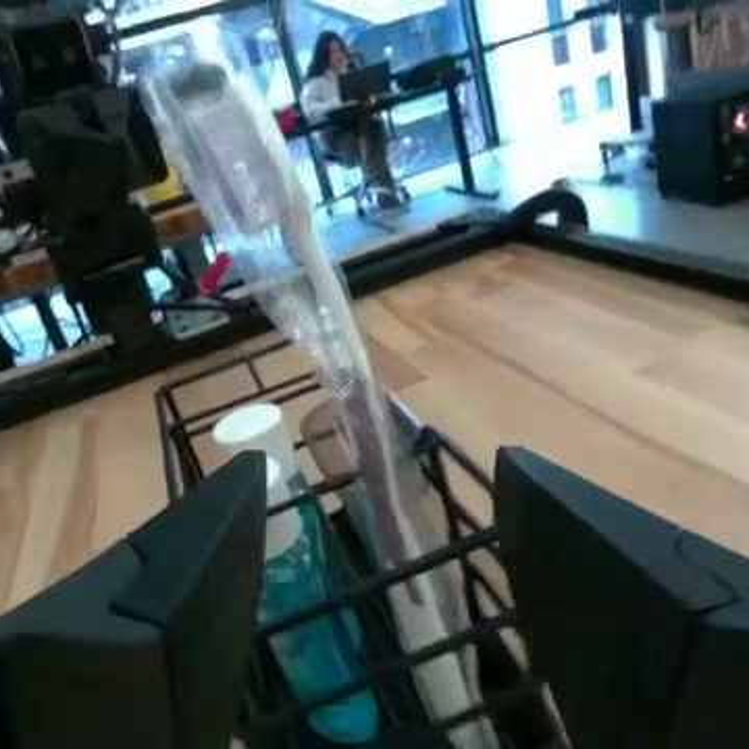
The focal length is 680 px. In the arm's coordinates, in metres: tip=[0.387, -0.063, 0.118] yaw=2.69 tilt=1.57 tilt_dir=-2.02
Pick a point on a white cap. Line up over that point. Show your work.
White cap: pixel (283, 546)
Going straight down, the gripper lands: below the picture
Gap right in the picture ≈ -0.037 m
Gap up in the picture ≈ 0.059 m
Picture right, in the arm's axes = (cos(yaw), sin(yaw)) = (cos(2.69), sin(2.69)) = (-0.900, 0.436)
Picture up, in the arm's axes = (-sin(yaw), cos(yaw)) = (-0.436, -0.900)
Move = gap right × picture right + gap up × picture up = -0.037 × (-0.900, 0.436) + 0.059 × (-0.436, -0.900) = (0.008, -0.069) m
Target = tip + move = (0.387, -0.063) + (0.008, -0.069) = (0.395, -0.132) m
Distance to move = √(0.008² + (-0.069)²) = 0.069 m
Lined up before moving (within 0.02 m)? 0.069 ≥ 0.02, so no
